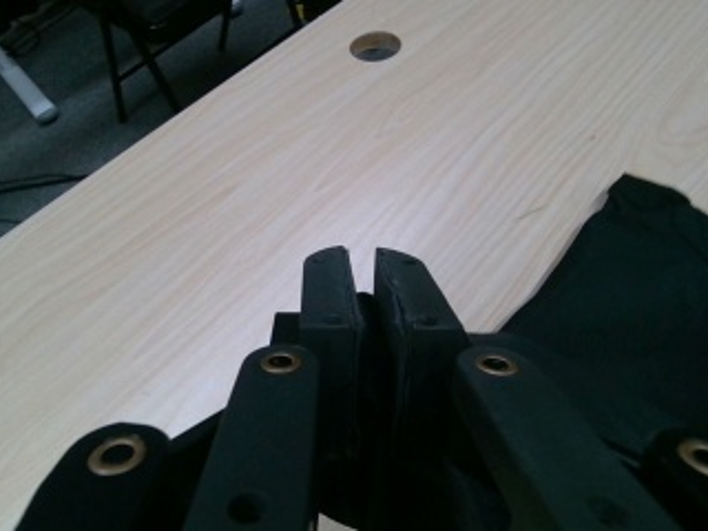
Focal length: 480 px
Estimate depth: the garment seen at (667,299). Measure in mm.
296 mm
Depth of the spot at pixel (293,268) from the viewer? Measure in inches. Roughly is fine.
13 in
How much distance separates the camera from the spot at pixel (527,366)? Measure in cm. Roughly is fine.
8 cm
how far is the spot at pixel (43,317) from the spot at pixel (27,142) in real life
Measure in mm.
1376 mm
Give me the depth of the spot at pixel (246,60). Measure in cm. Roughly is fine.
153 cm
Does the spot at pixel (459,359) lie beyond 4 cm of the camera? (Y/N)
Y
